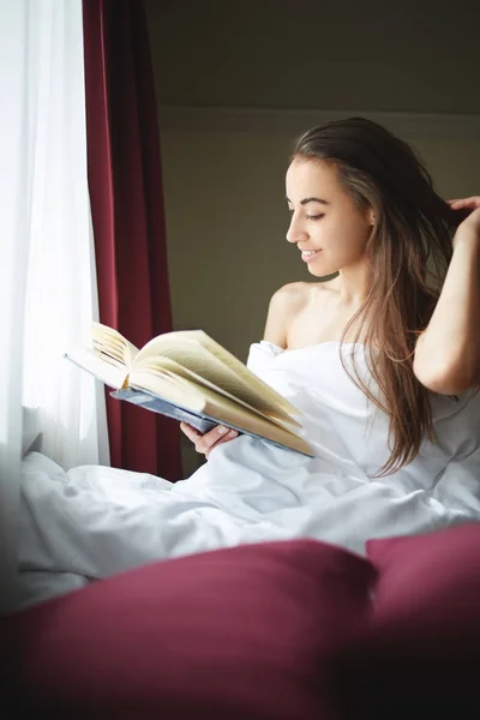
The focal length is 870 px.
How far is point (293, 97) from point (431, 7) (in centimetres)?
65

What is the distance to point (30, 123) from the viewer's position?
1.21 metres

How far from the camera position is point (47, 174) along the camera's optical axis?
1675mm

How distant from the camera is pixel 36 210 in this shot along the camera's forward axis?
63.5 inches

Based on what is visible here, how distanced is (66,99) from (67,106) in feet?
0.05

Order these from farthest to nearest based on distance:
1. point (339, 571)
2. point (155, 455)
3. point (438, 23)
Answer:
point (438, 23)
point (155, 455)
point (339, 571)

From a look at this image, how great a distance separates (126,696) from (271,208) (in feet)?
11.1

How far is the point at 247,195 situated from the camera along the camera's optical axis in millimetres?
3736

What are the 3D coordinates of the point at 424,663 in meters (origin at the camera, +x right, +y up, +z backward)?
(0.11, -0.19, -0.54)

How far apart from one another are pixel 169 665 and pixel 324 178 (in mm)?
1126

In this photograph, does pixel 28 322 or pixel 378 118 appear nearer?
pixel 28 322

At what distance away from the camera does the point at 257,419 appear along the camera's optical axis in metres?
1.11

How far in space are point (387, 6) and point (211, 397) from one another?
2.92 m

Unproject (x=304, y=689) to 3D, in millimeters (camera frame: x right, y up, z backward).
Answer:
(37, -190, -499)

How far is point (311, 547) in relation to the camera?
0.69m

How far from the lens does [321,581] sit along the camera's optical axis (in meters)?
0.64

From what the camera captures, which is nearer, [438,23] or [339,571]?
[339,571]

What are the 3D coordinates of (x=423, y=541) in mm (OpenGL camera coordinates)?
(152, -151, -716)

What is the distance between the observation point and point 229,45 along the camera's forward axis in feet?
11.6

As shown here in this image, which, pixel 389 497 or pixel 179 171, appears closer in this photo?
pixel 389 497

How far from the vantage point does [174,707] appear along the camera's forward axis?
47 cm

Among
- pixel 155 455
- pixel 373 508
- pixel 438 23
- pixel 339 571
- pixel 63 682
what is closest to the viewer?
pixel 63 682

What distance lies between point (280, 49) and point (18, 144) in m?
2.72
